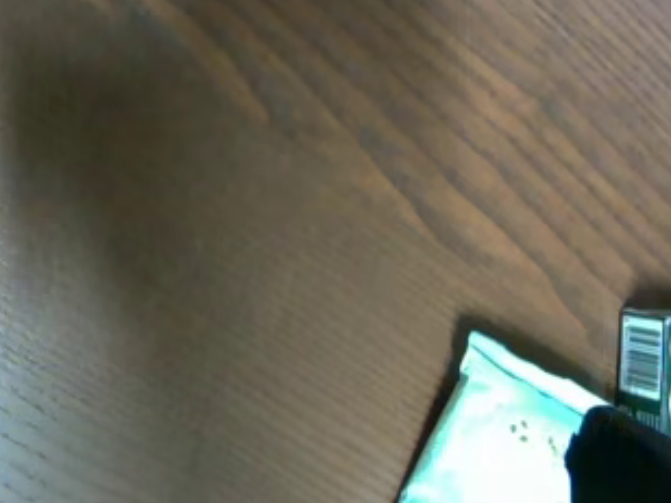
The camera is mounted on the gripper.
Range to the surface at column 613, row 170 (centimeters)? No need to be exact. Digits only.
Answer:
31
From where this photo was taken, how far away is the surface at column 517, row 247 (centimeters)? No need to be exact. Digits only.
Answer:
29
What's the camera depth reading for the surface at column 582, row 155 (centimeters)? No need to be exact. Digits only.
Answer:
30
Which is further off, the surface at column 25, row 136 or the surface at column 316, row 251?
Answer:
surface at column 316, row 251
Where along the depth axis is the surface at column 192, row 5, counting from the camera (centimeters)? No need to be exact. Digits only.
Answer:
23
